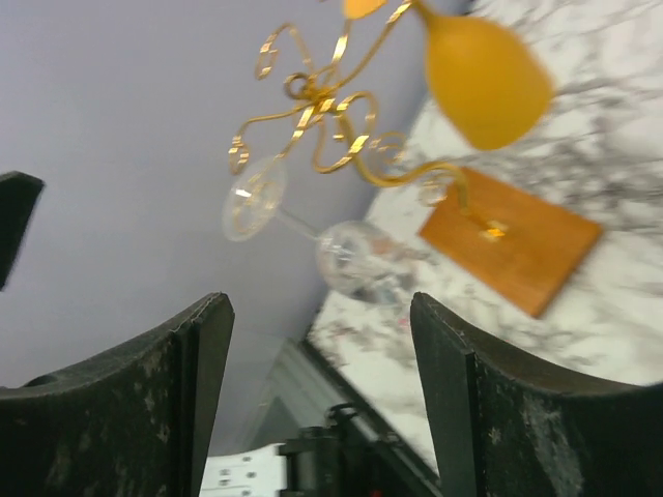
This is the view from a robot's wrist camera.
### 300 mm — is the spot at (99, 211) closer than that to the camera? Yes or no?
No

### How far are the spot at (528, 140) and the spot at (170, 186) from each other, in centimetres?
49.8 cm

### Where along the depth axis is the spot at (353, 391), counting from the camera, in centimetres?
62.5 cm

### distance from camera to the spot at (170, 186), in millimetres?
578 mm

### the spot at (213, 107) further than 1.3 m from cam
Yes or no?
No

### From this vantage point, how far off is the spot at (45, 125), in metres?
0.482 m

